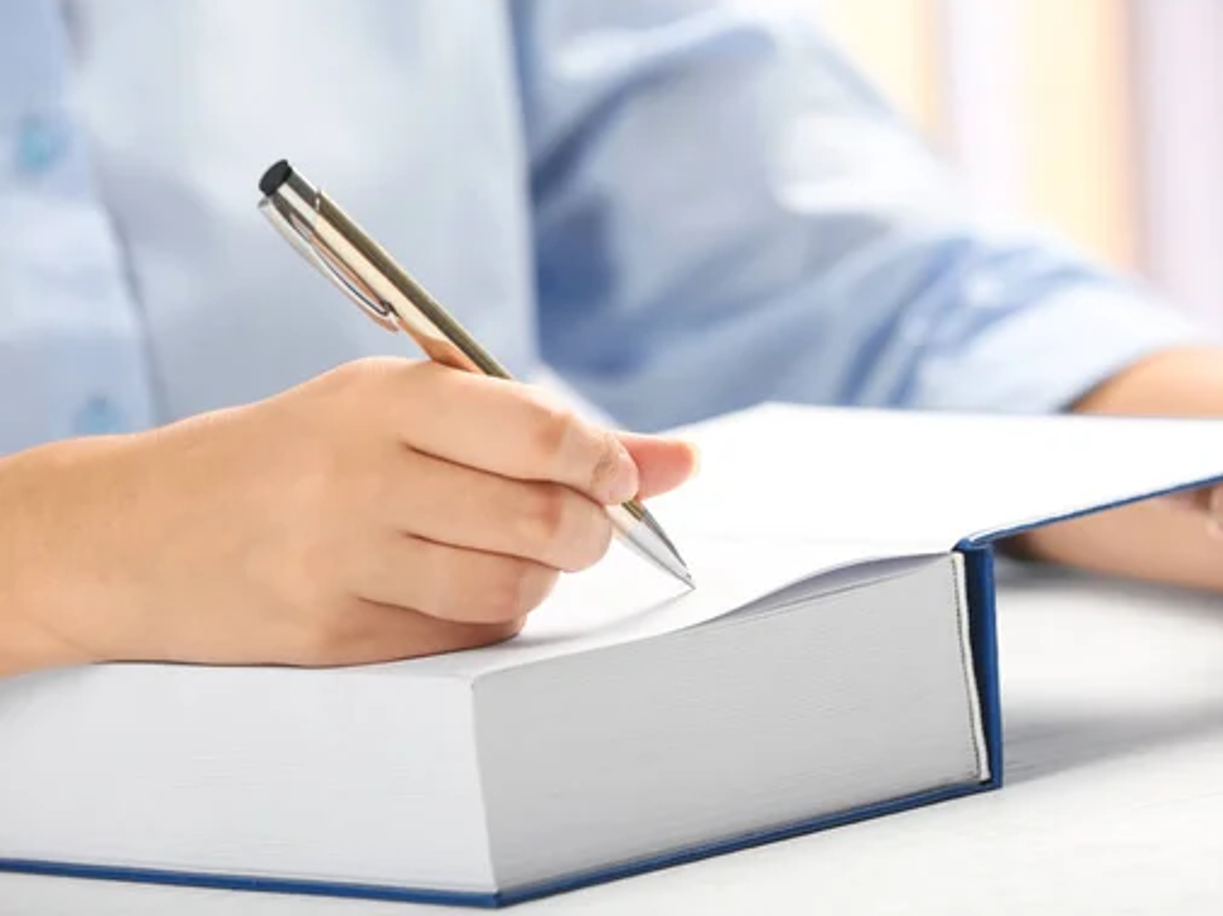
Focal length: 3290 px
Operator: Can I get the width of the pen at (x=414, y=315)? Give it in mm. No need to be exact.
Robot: 10
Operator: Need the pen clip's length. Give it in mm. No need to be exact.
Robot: 41
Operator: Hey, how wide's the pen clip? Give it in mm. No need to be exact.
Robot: 4
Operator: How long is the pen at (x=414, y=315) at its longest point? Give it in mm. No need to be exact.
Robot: 127
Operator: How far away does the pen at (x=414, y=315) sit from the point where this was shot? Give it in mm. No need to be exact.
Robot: 721
